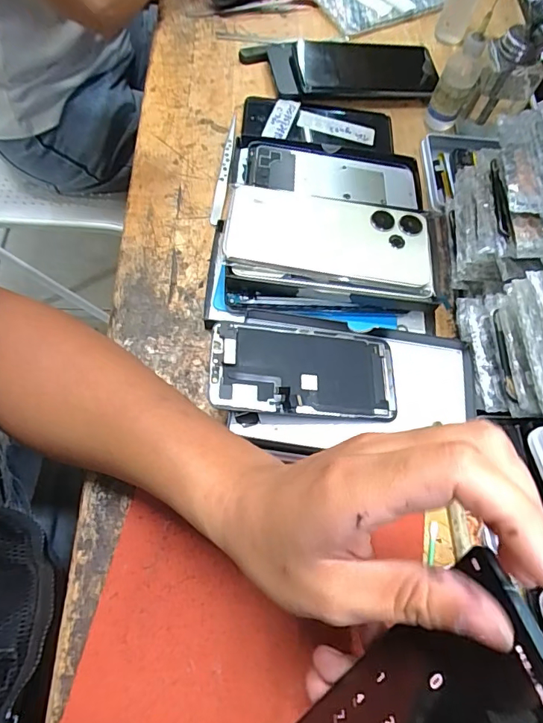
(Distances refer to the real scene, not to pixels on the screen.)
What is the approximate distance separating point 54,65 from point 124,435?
0.514 metres

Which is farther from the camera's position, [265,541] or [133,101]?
[133,101]

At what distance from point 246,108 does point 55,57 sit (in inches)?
9.83

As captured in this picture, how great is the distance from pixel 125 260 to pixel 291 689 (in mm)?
334

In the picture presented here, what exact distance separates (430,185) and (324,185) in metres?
0.116

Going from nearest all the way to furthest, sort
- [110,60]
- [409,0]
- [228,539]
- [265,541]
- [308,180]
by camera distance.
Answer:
1. [265,541]
2. [228,539]
3. [308,180]
4. [409,0]
5. [110,60]

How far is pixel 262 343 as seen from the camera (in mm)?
343

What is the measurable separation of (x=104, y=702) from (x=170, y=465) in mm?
151

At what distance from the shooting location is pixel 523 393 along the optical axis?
12.14 inches

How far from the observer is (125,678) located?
274mm

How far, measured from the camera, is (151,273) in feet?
1.290

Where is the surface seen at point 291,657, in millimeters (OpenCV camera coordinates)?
(12, 184, 289)

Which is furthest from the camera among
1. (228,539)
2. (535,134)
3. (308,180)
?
(308,180)

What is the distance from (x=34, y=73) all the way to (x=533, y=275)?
1.973 ft

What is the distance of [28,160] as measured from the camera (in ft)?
2.195

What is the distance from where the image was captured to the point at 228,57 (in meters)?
0.506

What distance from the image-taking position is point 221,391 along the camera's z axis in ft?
1.049

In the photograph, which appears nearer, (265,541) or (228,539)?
(265,541)

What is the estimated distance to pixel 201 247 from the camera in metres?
0.410

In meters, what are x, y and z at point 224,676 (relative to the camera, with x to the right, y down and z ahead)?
(-0.028, 0.190, 0.281)

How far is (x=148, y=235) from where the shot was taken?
408 mm

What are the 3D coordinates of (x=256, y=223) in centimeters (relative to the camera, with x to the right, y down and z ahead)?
(-1.2, -11.2, 37.8)

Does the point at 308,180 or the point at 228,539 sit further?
the point at 308,180
